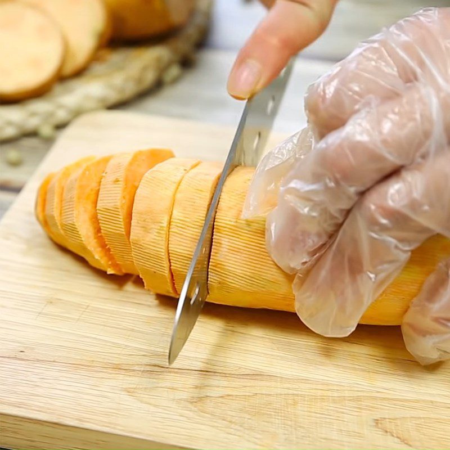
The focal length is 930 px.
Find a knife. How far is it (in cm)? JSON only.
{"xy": [236, 157], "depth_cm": 41.6}
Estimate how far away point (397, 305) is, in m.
0.38
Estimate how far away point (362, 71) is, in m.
0.35
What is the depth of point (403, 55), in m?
0.35
